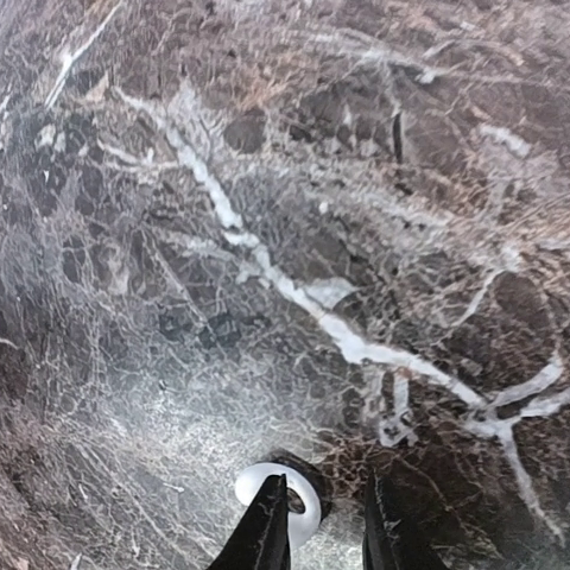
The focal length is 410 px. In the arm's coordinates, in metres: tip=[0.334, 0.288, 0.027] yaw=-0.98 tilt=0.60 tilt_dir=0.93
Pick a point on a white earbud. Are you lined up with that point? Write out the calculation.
White earbud: pixel (303, 525)
Where the gripper would land if lowered straight down: (338, 473)
Gap right in the picture ≈ -0.010 m
Gap up in the picture ≈ -0.019 m
Picture right, in the arm's axes = (cos(yaw), sin(yaw)) = (cos(-0.98), sin(-0.98)) = (0.557, -0.830)
Picture up, in the arm's axes = (-sin(yaw), cos(yaw)) = (0.830, 0.557)
Move = gap right × picture right + gap up × picture up = -0.010 × (0.557, -0.830) + (-0.019) × (0.830, 0.557) = (-0.021, -0.002) m
New position = tip + move = (0.334, 0.288) + (-0.021, -0.002) = (0.313, 0.286) m
Length of the move = √((-0.021)² + (-0.002)²) = 0.021 m
Lined up (within 0.02 m)? 0.021 ≥ 0.02, so no
